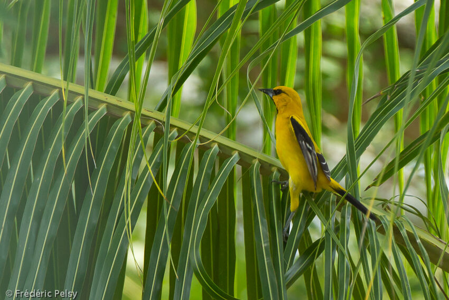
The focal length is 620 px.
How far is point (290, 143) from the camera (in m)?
0.735
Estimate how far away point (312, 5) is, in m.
0.658
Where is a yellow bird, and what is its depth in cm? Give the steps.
Position in the image: (302, 151)
Endpoints: (269, 88), (374, 219)
Span in the image = √((374 − 269)² + (219 − 88)²) = 168 px
True span ≈ 19.3 cm
Distance from the camera = focal length × true span / span in the image = 620 × 19.3 / 168 = 71.2 cm
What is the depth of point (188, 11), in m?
0.654
